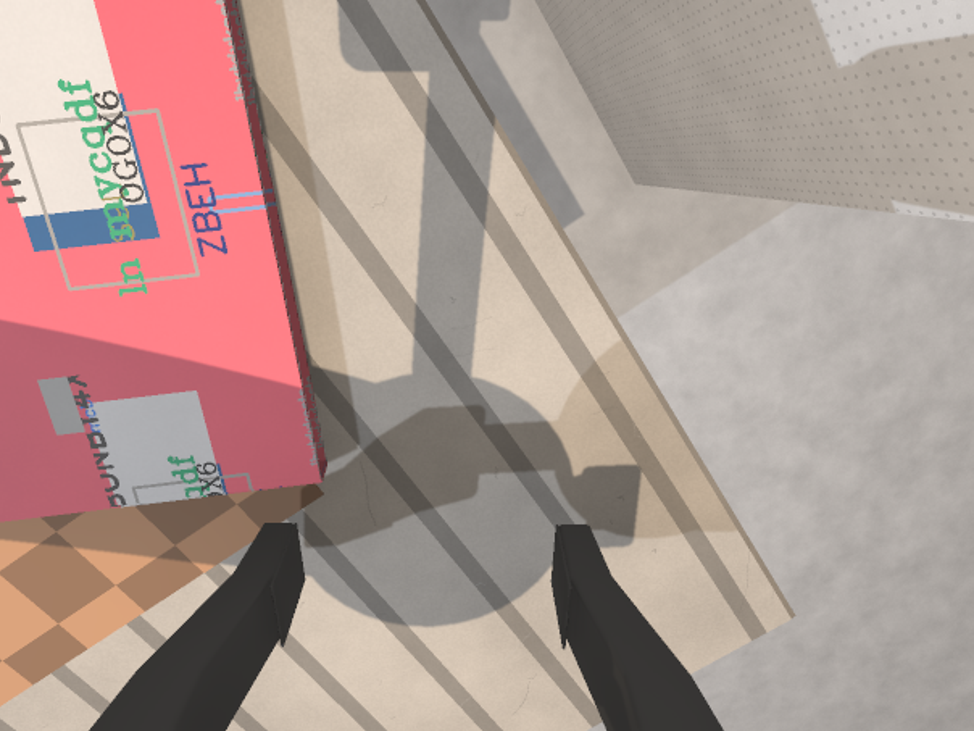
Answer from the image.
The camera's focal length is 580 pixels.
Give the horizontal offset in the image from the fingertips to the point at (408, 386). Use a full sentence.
Compared with the fingertips, the point at (408, 386) sits off to the side by 5 mm to the left.

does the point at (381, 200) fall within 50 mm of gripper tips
No

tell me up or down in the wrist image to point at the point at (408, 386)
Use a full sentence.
For the jaws to point directly at the point at (408, 386), the camera frame direction is up.

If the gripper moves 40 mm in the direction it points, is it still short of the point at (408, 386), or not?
No

